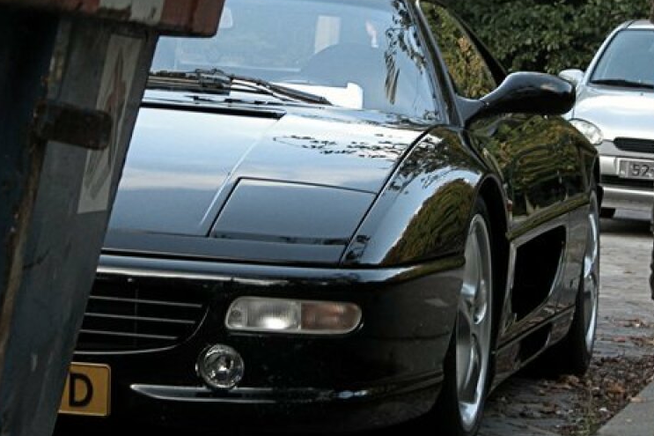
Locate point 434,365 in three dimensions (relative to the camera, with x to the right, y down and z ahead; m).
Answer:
(0.31, 0.42, 11.58)

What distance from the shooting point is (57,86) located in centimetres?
503

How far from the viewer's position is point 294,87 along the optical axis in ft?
44.8

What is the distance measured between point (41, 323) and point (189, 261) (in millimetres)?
5599

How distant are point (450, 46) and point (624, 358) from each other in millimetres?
3345

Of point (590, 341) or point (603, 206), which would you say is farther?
point (603, 206)

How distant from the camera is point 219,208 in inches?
444

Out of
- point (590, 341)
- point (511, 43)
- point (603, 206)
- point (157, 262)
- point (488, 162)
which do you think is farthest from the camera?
point (511, 43)

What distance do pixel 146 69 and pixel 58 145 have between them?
65cm

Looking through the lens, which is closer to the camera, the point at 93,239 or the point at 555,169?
the point at 93,239

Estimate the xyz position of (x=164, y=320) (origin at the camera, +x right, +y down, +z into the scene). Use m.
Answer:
(-0.44, 0.27, 10.90)

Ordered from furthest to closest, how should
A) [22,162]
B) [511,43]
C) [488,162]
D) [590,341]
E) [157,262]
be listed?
1. [511,43]
2. [590,341]
3. [488,162]
4. [157,262]
5. [22,162]

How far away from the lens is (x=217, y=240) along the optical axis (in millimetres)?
11049

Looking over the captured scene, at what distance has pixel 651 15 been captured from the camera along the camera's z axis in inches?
322

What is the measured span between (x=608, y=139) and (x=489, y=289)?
18341mm

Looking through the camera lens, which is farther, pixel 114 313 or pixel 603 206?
pixel 603 206

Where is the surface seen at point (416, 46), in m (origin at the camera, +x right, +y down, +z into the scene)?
(0.32, -0.60, 14.22)

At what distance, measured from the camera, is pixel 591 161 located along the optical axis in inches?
662

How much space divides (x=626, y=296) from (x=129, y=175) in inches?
435

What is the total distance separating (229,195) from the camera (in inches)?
448

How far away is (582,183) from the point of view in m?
16.2

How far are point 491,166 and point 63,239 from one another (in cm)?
780

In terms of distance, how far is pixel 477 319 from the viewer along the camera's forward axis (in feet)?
41.9
